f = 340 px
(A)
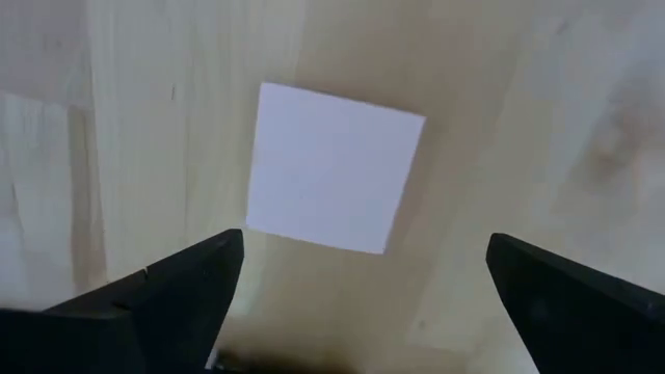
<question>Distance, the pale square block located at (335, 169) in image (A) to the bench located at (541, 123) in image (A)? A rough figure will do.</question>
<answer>0.10 m</answer>
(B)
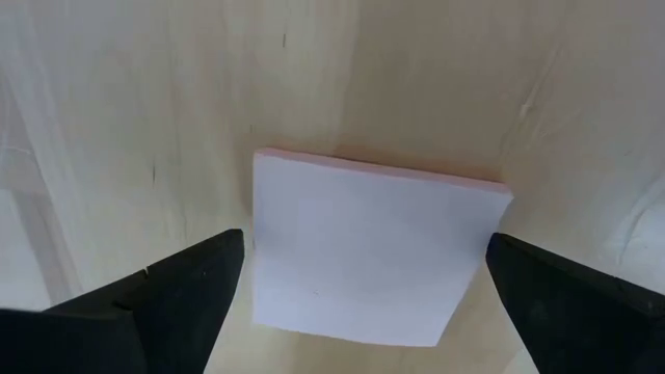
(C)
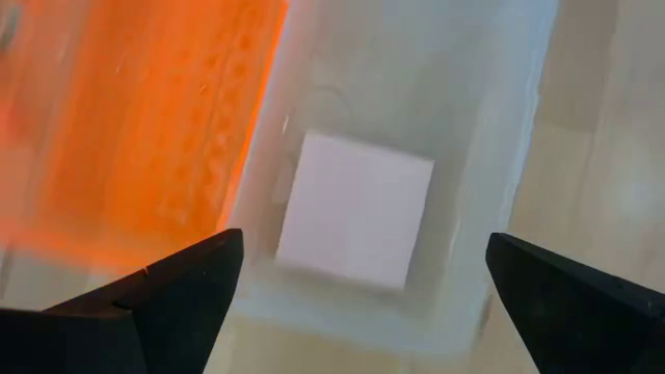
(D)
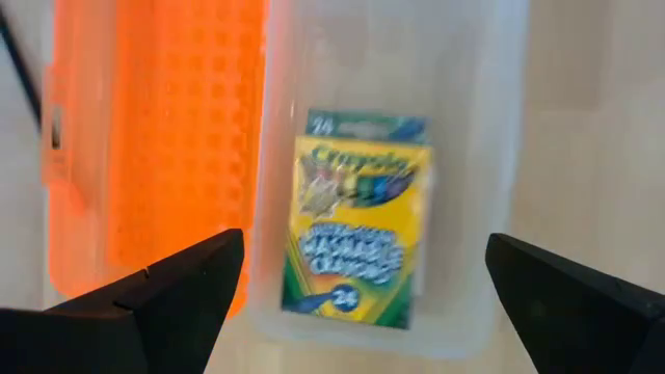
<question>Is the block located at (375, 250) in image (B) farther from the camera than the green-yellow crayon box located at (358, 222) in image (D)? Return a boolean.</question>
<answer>False</answer>
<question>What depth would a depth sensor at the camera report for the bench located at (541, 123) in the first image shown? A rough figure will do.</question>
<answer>0.16 m</answer>
